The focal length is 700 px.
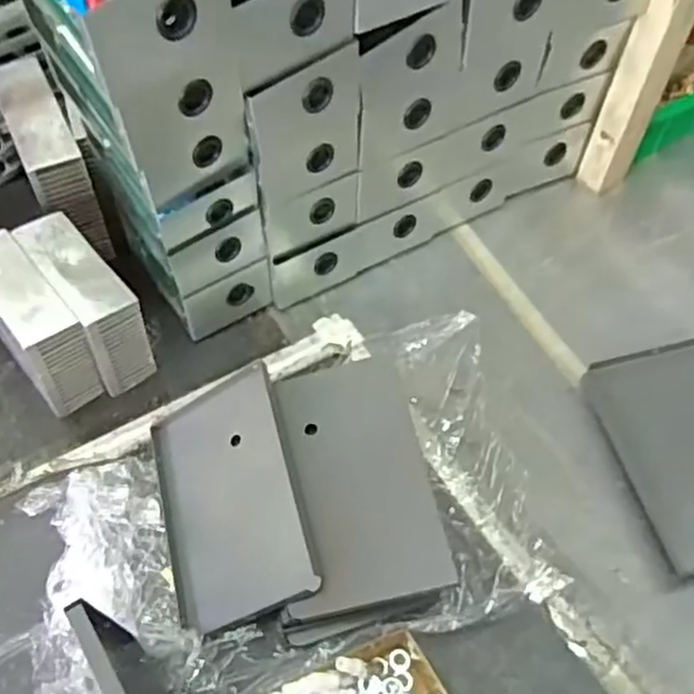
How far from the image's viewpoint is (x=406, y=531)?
2.033 feet

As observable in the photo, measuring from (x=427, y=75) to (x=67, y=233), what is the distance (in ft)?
1.311

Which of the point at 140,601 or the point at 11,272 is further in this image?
the point at 11,272

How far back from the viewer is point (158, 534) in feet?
2.184

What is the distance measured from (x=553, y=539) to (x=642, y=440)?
139 mm

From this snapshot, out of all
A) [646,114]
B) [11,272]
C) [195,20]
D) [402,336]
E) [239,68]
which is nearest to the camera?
[195,20]

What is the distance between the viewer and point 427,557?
60.1 cm

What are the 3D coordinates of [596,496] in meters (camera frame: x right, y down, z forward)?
(0.246, 0.155, 0.708)

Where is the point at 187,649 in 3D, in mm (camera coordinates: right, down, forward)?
(-141, 267, 567)

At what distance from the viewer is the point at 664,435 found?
73.0 centimetres

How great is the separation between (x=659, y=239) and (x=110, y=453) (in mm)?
713

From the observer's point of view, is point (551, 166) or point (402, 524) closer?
point (402, 524)

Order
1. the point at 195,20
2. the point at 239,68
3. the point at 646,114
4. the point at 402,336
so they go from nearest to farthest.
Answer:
1. the point at 195,20
2. the point at 239,68
3. the point at 402,336
4. the point at 646,114

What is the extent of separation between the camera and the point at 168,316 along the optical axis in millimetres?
865

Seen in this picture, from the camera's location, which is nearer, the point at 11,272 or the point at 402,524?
the point at 402,524

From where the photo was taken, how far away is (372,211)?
84.2cm

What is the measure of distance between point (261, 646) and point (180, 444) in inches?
9.20

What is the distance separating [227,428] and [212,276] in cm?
18.0

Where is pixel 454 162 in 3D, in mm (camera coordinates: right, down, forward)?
(115, -192, 870)

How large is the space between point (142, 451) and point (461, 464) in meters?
0.338

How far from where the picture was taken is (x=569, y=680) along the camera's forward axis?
1.887 ft

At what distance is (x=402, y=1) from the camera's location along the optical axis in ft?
2.230

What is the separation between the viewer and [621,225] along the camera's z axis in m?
0.972
